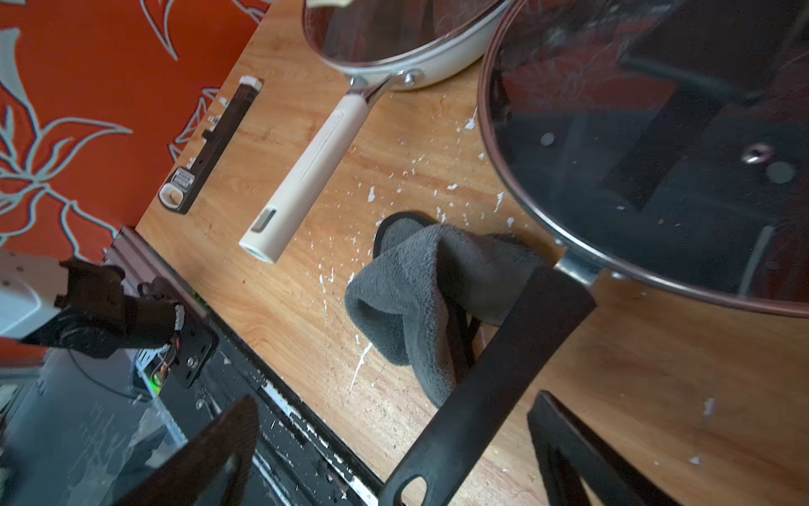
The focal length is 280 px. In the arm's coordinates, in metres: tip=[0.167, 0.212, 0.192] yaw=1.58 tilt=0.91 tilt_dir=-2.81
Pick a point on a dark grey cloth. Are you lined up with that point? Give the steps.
Dark grey cloth: at (420, 284)
Where the gripper would land if it went straight down: (448, 393)
Error right in the picture ≈ -0.013 m
Error up in the picture ≈ 0.058 m
Picture right, in the arm's axes = (cos(yaw), sin(yaw)) = (cos(1.58), sin(1.58)) = (-0.009, 1.000)
Picture up, in the arm's axes = (-sin(yaw), cos(yaw)) = (-1.000, -0.009)
Move = error right * picture right + error up * picture up = -0.013 * (-0.009, 1.000) + 0.058 * (-1.000, -0.009) = (-0.058, -0.014) m
Target = tip + move = (0.167, 0.212) + (-0.058, -0.014) = (0.109, 0.198) m
Distance to move = sqrt((-0.058)^2 + (-0.014)^2) = 0.060 m
Lined up (within 0.02 m)? 0.060 >= 0.02, so no
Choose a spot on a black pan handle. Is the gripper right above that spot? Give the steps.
Black pan handle: at (490, 386)
Where the gripper would land if it went straight down: (448, 393)
Error right in the picture ≈ 0.022 m
Error up in the picture ≈ 0.004 m
Picture right, in the arm's axes = (cos(yaw), sin(yaw)) = (cos(1.58), sin(1.58)) = (-0.009, 1.000)
Picture up, in the arm's axes = (-sin(yaw), cos(yaw)) = (-1.000, -0.009)
Move = error right * picture right + error up * picture up = 0.022 * (-0.009, 1.000) + 0.004 * (-1.000, -0.009) = (-0.004, 0.022) m
Target = tip + move = (0.167, 0.212) + (-0.004, 0.022) = (0.163, 0.234) m
Distance to move = sqrt((-0.004)^2 + 0.022^2) = 0.022 m
Lined up (within 0.02 m)? 0.022 >= 0.02, so no
